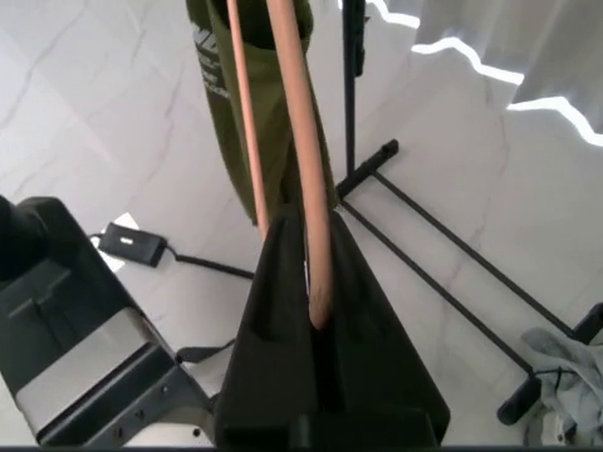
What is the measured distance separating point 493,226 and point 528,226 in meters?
0.092

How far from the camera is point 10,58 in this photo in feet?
5.957

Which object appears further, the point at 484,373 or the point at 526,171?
the point at 526,171

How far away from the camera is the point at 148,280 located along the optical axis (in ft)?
4.110

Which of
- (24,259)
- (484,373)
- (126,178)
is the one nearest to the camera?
(24,259)

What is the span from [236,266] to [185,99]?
74.4cm

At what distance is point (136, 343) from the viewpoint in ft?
1.348

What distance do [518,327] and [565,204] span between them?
1.290ft

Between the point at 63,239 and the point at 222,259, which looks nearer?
the point at 63,239

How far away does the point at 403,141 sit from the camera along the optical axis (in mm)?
1348

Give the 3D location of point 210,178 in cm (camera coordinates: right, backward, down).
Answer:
(-32.1, -140.1, -16.5)

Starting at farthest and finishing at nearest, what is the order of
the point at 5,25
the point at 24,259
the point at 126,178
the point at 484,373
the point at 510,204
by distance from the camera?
the point at 5,25 > the point at 126,178 > the point at 510,204 > the point at 484,373 > the point at 24,259

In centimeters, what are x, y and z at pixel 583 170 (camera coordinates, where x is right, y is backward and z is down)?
(81.4, -122.7, -16.2)

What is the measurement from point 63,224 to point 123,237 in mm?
862

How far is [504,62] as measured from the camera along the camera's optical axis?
1335 mm

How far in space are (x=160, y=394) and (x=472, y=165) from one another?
1156 millimetres

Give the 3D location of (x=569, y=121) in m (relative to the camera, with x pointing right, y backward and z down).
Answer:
(0.814, -1.287, -0.320)

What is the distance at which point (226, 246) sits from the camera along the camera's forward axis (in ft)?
4.213

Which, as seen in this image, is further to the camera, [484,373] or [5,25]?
[5,25]

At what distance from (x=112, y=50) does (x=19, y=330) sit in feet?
5.512

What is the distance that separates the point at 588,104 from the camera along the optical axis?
1.215 m

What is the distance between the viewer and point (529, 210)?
120.0cm

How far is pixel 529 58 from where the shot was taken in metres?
1.256
